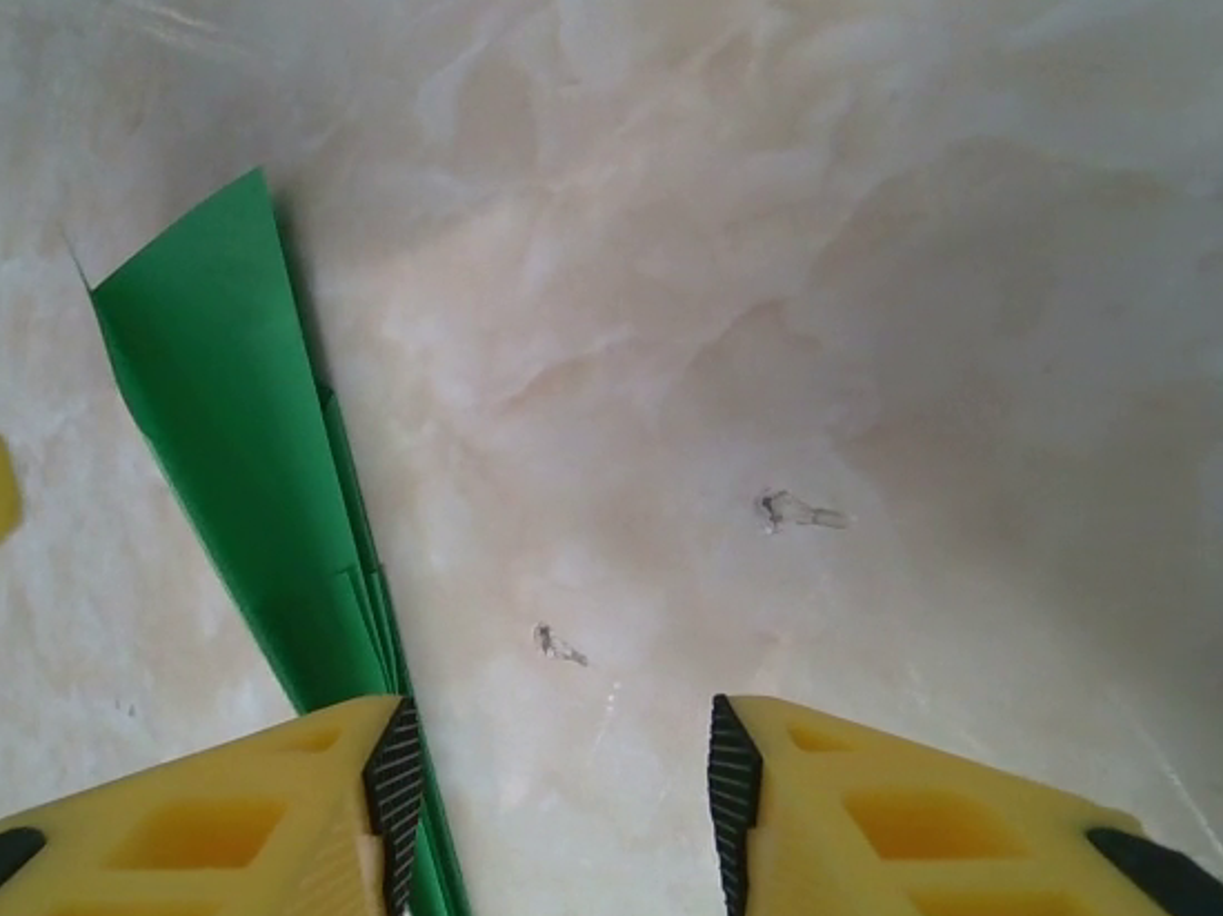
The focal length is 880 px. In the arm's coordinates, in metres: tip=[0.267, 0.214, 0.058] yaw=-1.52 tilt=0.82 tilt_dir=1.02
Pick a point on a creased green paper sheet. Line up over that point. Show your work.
Creased green paper sheet: at (196, 314)
Going straight down, the gripper lands at: (780, 638)
Offset right in the image ~ -0.152 m
Offset up in the image ~ 0.056 m
Image right, in the arm's axes = (cos(yaw), sin(yaw)) = (cos(-1.52), sin(-1.52)) = (0.051, -0.999)
Image up, in the arm's axes = (-sin(yaw), cos(yaw)) = (0.999, 0.051)
Move = offset right * image right + offset up * image up = -0.152 * (0.051, -0.999) + 0.056 * (0.999, 0.051) = (0.048, 0.155) m
Goal = tip + move = (0.267, 0.214) + (0.048, 0.155) = (0.315, 0.369) m
Length of the move = sqrt(0.048**2 + 0.155**2) = 0.162 m
Lined up before the move (within 0.02 m)? 0.162 >= 0.02, so no
